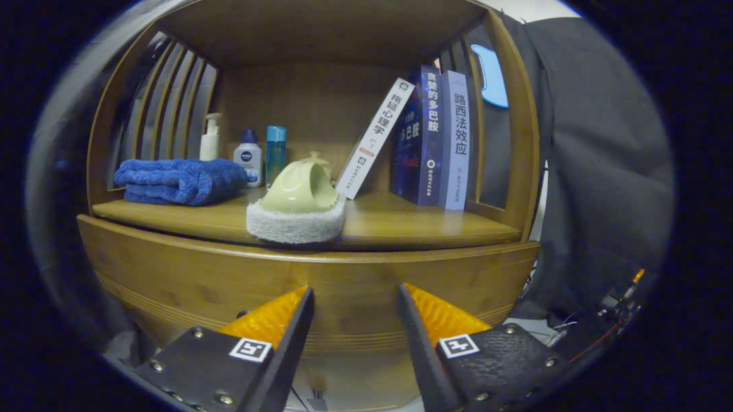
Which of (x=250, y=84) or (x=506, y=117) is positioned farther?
(x=506, y=117)

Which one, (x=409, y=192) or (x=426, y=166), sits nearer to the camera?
(x=426, y=166)

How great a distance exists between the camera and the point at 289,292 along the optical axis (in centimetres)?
13.4

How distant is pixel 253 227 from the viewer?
143 millimetres

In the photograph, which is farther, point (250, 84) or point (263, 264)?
point (250, 84)

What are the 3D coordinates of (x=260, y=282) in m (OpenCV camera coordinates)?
(-0.071, 0.060, 0.130)

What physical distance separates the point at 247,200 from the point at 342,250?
195 millimetres

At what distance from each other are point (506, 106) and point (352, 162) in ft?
2.226

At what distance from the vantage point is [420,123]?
0.321 metres

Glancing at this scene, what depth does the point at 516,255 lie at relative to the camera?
165mm

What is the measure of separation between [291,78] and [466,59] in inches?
16.02

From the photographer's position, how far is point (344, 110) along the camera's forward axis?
48.6 cm

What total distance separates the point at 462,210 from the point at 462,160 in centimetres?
8.5

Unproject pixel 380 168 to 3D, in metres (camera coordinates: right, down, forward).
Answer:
(0.032, -0.101, 0.512)

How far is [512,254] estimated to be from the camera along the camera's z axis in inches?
6.45

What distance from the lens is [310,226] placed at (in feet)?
0.470

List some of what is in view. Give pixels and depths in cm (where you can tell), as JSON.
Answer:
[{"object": "dark cloth wall", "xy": [595, 175]}, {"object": "countertop", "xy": [405, 225], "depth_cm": 20.8}, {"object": "folded blue towel", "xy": [181, 181], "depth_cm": 18.7}]

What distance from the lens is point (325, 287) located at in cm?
13.7
